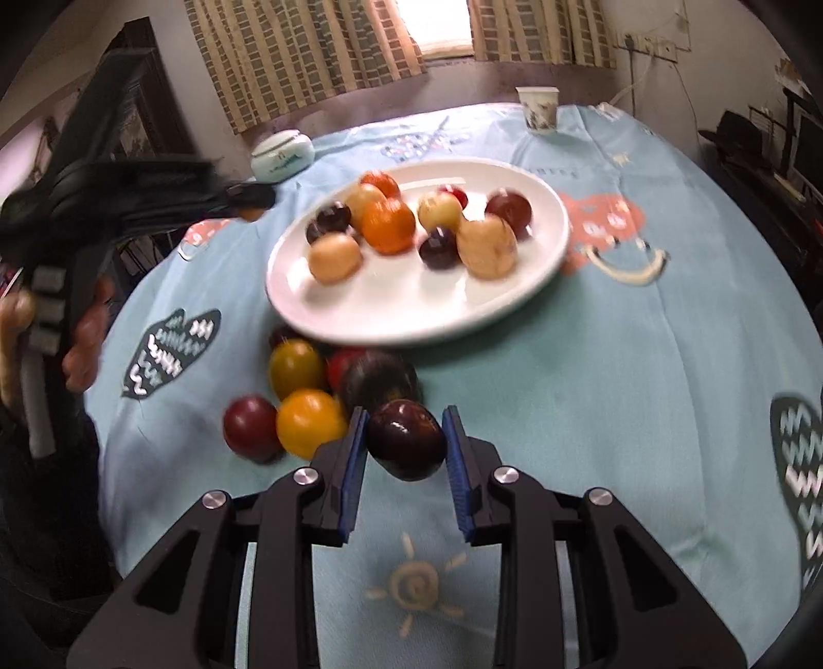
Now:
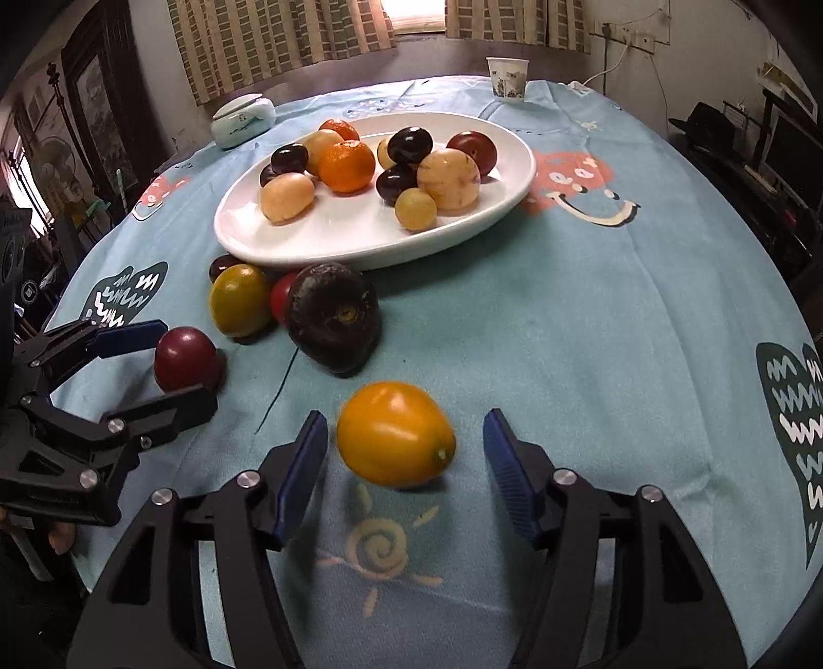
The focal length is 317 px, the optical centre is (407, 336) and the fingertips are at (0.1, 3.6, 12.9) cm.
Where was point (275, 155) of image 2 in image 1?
[320, 213]
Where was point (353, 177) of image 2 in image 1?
[396, 240]
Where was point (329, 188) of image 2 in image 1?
[373, 247]
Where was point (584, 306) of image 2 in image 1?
[609, 374]
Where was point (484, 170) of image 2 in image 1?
[519, 230]
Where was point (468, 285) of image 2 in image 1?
[506, 358]
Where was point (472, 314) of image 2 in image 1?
[509, 389]
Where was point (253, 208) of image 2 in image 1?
[301, 264]
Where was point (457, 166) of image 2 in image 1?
[493, 235]
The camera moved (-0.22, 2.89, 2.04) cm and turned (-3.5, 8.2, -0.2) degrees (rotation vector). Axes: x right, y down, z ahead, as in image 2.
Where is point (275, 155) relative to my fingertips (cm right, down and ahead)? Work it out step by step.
In image 1: (320, 213)
Lens distortion: too large to triangulate
Depth ≈ 21.6 cm
Right of the camera ≈ -11.1 cm
Down from the camera ≈ -15.2 cm
From the fingertips = (right, down, depth) - fingertips = (-11.1, -15.2, 21.6) - (0.1, 3.6, 12.9) = (-11.2, -18.8, 8.7) cm
If I closed now, would that point be between the fingertips? no
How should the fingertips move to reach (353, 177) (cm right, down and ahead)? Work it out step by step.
In image 1: (396, 240)
Lens distortion: too large to triangulate
Depth ≈ 21.9 cm
Right of the camera ≈ -4.2 cm
Down from the camera ≈ -12.2 cm
From the fingertips = (right, down, depth) - fingertips = (-4.2, -12.2, 21.9) - (0.1, 3.6, 12.9) = (-4.3, -15.8, 9.0) cm
If I closed now, would that point be between the fingertips? no
